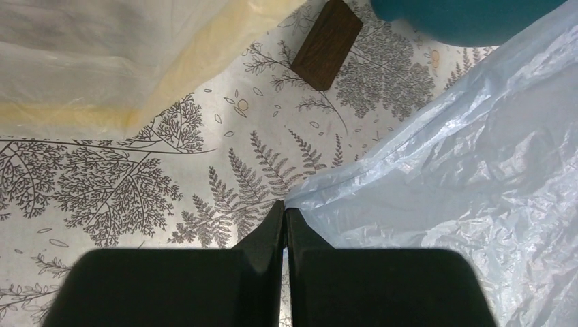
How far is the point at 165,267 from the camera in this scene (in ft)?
0.110

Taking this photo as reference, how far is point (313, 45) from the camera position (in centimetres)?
19.9

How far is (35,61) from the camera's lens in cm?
13.9

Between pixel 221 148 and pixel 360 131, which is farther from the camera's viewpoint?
pixel 360 131

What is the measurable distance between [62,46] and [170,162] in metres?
0.078

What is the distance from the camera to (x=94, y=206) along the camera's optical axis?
16.2 centimetres

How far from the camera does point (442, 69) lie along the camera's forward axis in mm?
289

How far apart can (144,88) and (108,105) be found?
0.020 meters

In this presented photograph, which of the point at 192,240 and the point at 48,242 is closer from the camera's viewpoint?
the point at 48,242

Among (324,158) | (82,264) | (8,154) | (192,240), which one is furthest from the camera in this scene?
(324,158)

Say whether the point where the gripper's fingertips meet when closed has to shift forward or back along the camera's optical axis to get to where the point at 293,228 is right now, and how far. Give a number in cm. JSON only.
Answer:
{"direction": "back", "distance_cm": 4.5}

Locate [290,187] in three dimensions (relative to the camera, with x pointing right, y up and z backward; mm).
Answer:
(0, -15, -222)

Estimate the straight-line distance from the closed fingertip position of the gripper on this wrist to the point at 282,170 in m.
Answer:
0.069

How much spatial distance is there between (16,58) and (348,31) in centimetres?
19.2

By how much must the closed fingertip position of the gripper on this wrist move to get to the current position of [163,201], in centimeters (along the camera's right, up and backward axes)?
(-7.6, -0.3, -3.0)

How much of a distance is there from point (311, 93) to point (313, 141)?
3.6 cm

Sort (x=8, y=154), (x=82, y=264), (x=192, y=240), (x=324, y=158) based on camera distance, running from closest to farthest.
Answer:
(x=82, y=264) → (x=8, y=154) → (x=192, y=240) → (x=324, y=158)

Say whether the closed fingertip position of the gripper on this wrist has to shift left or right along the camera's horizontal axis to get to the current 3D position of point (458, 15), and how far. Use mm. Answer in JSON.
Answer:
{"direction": "right", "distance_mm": 118}

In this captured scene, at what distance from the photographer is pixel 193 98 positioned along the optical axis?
0.180m

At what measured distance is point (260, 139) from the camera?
205 mm

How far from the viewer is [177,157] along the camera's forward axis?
7.09 inches

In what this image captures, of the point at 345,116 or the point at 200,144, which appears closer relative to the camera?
the point at 200,144

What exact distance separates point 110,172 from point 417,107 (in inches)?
10.09

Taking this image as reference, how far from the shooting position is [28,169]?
14.6 cm

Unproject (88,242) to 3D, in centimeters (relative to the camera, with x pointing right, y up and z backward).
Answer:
(-11.3, -4.3, -16.3)

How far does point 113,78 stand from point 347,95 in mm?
163

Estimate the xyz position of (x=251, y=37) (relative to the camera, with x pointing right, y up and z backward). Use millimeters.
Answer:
(-9, 31, -70)
